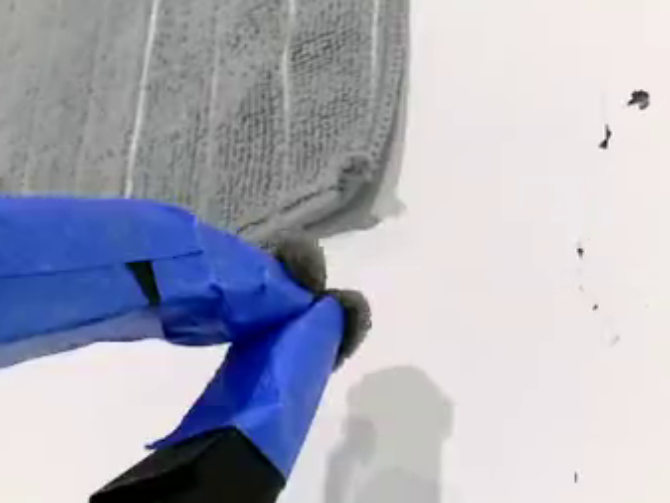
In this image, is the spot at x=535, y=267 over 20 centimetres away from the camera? no
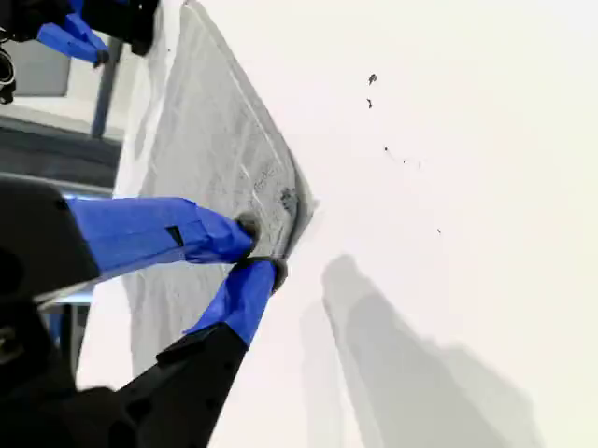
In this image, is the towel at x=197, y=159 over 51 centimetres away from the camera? no
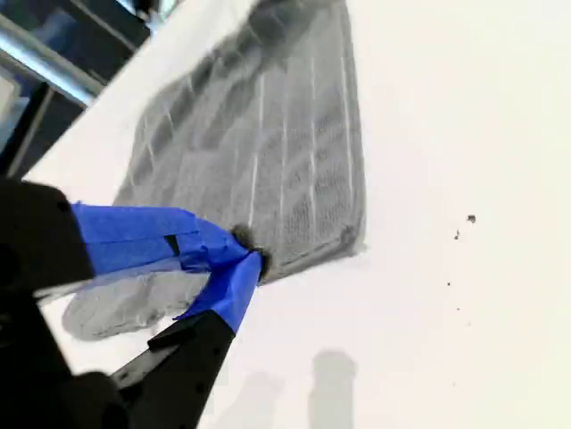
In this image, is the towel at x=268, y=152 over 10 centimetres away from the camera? yes
